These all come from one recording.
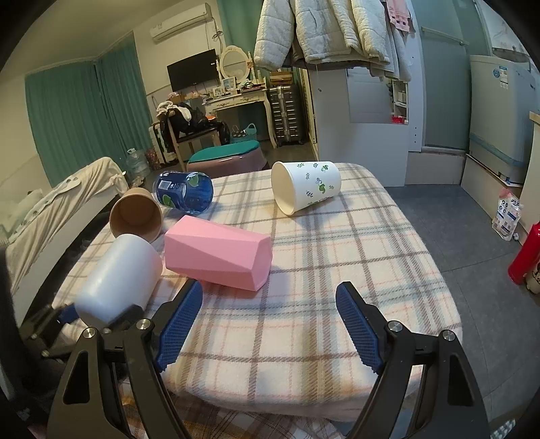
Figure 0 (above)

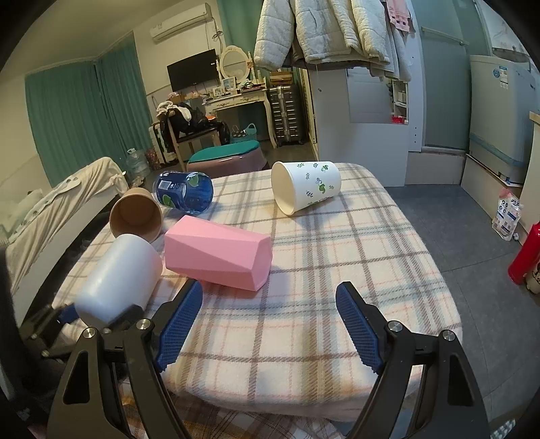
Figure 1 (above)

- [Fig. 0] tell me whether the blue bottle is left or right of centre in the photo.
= left
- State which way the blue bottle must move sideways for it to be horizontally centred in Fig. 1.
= right
